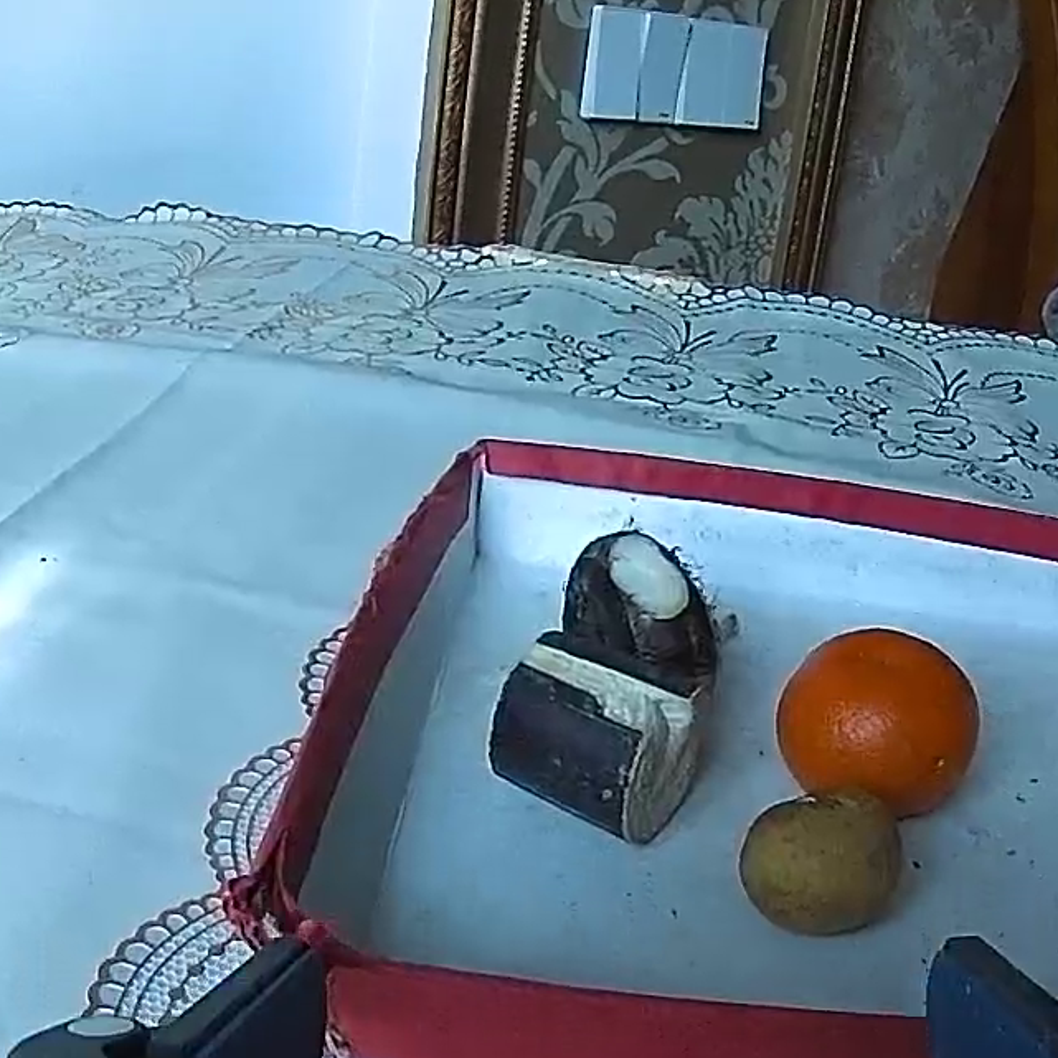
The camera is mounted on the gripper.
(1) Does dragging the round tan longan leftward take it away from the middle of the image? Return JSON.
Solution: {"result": "no"}
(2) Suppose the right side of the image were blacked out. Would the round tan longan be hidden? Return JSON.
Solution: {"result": "yes"}
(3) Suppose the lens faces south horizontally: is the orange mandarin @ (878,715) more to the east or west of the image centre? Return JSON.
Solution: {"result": "west"}
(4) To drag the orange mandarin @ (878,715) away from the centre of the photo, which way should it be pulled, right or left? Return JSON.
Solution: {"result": "right"}
